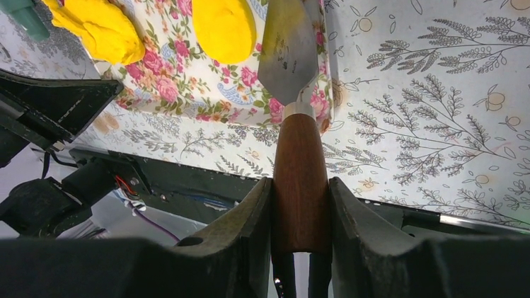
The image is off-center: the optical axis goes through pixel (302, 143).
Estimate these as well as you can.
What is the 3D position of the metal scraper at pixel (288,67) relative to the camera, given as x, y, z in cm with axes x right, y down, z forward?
[-0.9, -4.8, 19.4]
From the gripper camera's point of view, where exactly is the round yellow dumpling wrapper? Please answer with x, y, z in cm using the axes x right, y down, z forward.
[-6.4, -10.3, 24.0]
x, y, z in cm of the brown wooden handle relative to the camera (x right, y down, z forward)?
[-0.1, 2.9, 11.0]
